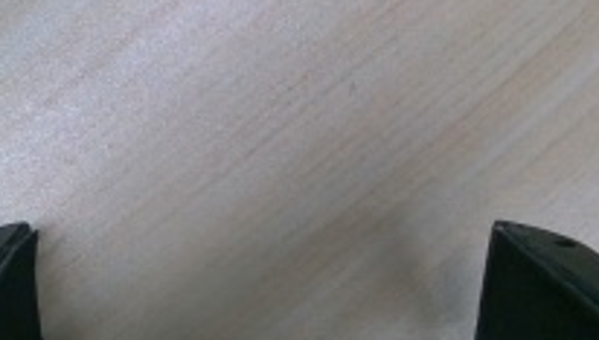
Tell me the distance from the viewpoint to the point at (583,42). roughly 126 mm
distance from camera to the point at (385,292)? roughly 112 mm
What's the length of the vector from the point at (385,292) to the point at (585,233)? roughly 39 mm
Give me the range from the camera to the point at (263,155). roughly 109 mm
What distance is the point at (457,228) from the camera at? roughly 117 mm
